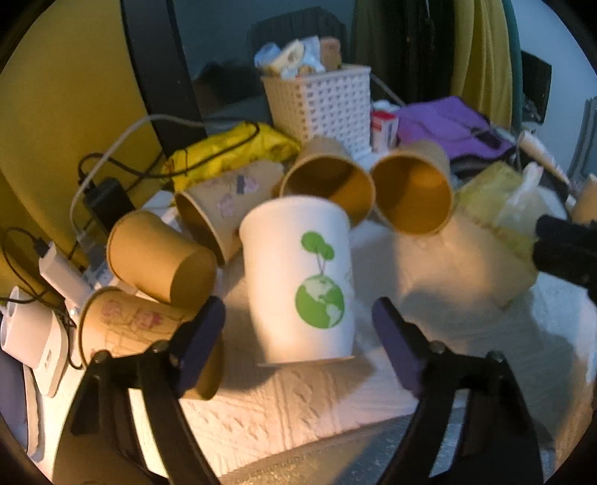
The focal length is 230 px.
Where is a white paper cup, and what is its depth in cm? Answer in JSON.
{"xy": [298, 280], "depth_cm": 10.3}
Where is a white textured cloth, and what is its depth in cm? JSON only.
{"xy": [298, 395], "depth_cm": 11.6}
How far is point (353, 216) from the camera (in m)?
0.189
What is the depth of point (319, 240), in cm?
11.4
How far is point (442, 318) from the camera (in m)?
0.132
